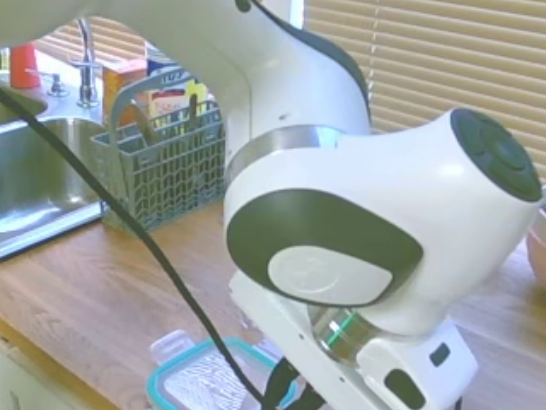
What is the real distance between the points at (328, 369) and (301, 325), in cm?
3.9
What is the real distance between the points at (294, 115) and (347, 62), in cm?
8.2
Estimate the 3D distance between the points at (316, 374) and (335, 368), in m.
0.02
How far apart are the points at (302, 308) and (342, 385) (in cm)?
6.5
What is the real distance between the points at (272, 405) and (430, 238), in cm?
27.5
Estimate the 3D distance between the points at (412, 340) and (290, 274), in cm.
11.9
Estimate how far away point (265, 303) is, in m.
0.53
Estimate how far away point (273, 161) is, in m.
0.36
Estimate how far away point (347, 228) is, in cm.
34.6
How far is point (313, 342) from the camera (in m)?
0.51
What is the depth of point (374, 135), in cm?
36.8
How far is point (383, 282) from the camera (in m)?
0.37
